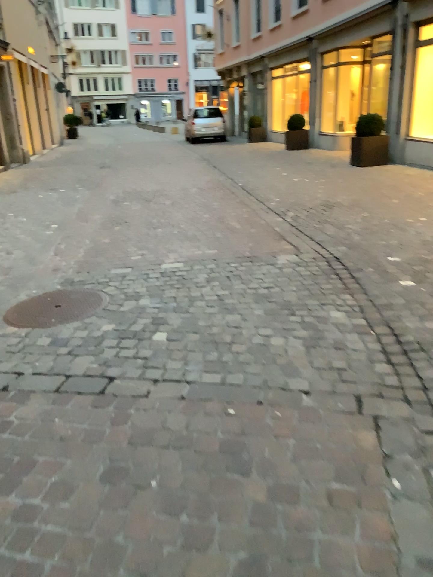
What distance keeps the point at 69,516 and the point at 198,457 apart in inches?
19.5

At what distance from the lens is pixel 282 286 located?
11.7 ft

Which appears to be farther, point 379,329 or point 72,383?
point 379,329

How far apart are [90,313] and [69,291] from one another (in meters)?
0.55

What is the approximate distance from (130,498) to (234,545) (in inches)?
16.1

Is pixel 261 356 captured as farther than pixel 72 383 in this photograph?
Yes

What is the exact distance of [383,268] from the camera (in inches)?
152

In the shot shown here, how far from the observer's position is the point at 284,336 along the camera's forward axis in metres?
2.80

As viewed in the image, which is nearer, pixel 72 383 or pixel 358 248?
pixel 72 383

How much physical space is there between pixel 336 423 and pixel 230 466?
516 mm

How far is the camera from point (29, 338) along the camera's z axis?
2963 millimetres

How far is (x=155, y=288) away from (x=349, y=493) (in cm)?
230

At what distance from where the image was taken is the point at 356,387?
89.6 inches

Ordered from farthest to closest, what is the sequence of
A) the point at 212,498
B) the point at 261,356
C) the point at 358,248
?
the point at 358,248, the point at 261,356, the point at 212,498

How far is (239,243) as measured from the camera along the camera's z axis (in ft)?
15.1

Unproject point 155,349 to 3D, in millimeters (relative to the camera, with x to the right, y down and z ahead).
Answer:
(-339, 381, 2713)

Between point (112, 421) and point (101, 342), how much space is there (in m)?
0.83

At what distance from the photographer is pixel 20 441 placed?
78.2 inches

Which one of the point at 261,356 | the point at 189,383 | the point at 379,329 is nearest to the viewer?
the point at 189,383

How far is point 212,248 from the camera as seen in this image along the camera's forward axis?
14.9ft

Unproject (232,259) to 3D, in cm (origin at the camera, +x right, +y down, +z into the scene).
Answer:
(15, -20, 423)

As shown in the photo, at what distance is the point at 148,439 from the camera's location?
1.95 metres

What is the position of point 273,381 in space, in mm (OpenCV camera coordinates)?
(281, 485, 2352)
